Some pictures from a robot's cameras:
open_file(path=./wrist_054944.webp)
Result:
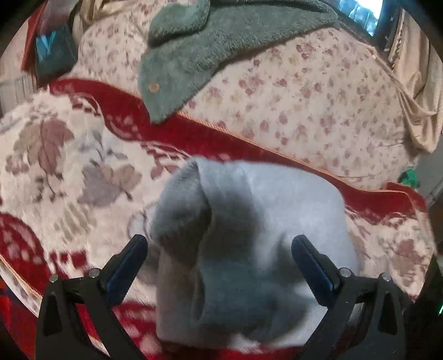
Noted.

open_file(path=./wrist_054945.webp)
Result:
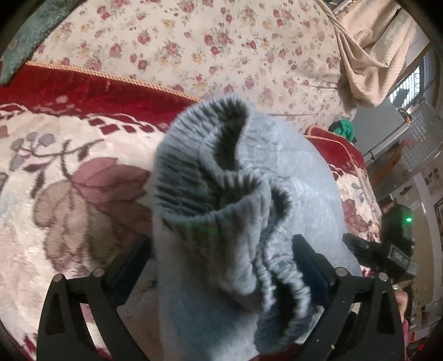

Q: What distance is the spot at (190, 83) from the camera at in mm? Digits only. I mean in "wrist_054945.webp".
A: 296
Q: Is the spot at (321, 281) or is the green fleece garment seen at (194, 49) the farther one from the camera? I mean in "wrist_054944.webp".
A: green fleece garment seen at (194, 49)
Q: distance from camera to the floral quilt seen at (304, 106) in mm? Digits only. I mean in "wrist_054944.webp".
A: 398
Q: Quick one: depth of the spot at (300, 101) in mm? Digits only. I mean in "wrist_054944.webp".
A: 395
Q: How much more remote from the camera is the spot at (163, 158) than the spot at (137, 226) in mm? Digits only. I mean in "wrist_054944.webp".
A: 135
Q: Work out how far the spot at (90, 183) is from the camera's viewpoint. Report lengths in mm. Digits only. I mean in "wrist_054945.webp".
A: 139
